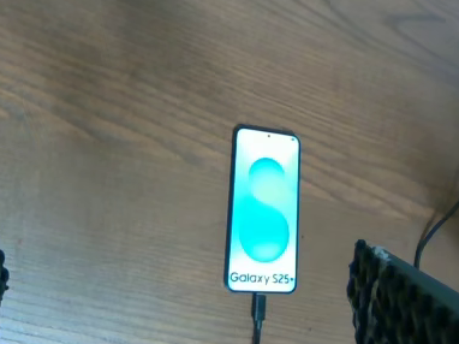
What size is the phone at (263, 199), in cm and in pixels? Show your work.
Real size ≈ 15.8 cm
Edge pixels: (260, 291), (266, 129)
Apparent size = √((266 - 260)² + (291 - 129)²) = 162 px
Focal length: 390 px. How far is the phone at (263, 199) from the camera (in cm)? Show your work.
Distance = focal length × real size / apparent size = 390 × 15.8 / 162 = 38.0 cm
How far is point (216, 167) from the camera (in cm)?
38.6
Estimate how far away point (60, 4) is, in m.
0.364
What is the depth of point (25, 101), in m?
0.338
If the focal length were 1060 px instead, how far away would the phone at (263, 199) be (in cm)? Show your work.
Distance = focal length × real size / apparent size = 1060 × 15.8 / 162 = 103.4 cm
